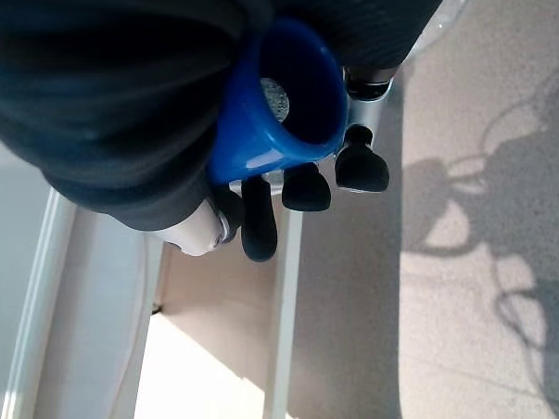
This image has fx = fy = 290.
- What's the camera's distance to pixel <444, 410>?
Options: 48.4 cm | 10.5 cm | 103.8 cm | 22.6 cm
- 48.4 cm
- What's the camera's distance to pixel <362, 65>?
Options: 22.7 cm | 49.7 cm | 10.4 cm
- 10.4 cm
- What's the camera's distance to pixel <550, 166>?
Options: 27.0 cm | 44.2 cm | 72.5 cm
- 44.2 cm
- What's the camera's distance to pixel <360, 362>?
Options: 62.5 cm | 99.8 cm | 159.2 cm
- 62.5 cm
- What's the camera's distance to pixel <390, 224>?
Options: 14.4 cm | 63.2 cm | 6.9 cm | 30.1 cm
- 63.2 cm
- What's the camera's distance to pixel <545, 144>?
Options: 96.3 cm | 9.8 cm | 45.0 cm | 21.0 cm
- 45.0 cm
